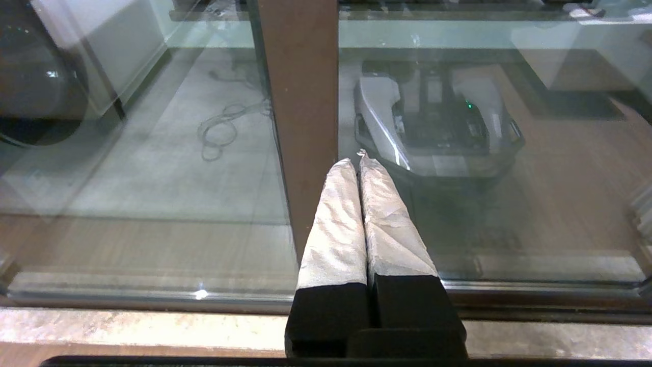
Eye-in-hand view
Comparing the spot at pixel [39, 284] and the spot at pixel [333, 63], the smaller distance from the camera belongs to the spot at pixel [333, 63].
